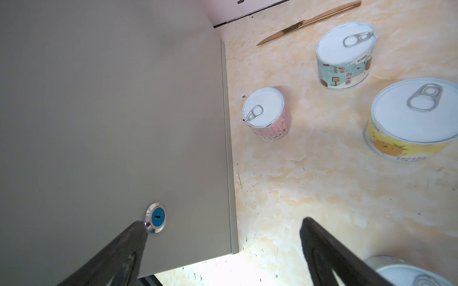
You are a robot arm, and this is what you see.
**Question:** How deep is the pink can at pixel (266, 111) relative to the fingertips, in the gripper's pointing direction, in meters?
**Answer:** About 0.198 m.

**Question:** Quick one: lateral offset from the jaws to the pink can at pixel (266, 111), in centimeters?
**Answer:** Right: 7.8 cm.

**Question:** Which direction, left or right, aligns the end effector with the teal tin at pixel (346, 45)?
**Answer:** Right.

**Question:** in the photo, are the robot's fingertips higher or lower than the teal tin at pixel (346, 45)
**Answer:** Lower.

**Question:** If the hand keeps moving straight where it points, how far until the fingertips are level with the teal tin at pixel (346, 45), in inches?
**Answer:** About 8.3 in.

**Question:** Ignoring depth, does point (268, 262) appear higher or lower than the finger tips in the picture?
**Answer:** Lower.

